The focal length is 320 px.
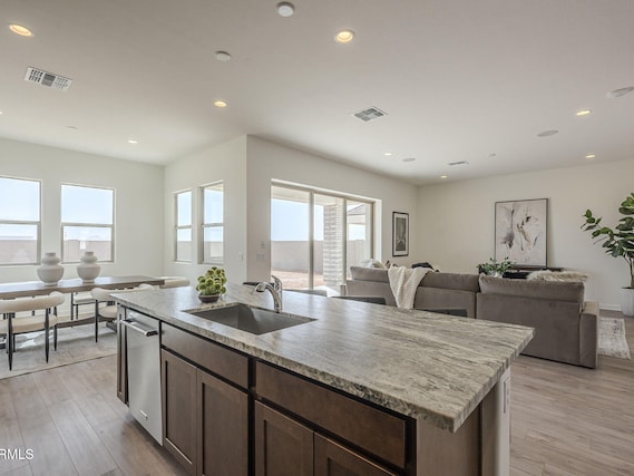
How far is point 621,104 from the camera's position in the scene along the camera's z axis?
372 centimetres

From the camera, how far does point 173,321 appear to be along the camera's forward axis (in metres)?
1.73

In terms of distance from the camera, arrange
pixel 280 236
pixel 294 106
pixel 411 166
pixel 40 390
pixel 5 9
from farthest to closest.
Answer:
pixel 411 166, pixel 280 236, pixel 294 106, pixel 40 390, pixel 5 9

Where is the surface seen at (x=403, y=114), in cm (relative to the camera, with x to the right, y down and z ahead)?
(106, -152, 399)

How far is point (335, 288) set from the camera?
6730 mm

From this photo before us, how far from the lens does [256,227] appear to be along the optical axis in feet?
16.0

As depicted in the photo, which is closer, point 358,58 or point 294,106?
point 358,58

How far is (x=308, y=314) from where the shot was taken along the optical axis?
70.6 inches

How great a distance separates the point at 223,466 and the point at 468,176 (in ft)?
25.9

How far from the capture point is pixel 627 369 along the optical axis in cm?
328

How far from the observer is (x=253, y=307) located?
2.02 metres

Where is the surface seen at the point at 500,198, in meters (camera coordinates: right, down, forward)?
(4.26, -0.91, 7.60)

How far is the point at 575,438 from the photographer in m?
2.15

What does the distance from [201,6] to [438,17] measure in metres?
1.63

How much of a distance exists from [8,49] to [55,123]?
1.90m

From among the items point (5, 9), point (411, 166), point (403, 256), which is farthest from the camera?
point (403, 256)

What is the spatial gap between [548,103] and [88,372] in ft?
18.6

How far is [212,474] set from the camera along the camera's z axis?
1.50 meters

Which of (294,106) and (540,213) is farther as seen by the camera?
(540,213)

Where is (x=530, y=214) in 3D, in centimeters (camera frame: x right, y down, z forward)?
(467, -51, 717)

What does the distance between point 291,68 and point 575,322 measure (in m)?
3.74

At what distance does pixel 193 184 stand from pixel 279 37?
158 inches

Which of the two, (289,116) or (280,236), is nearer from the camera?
(289,116)
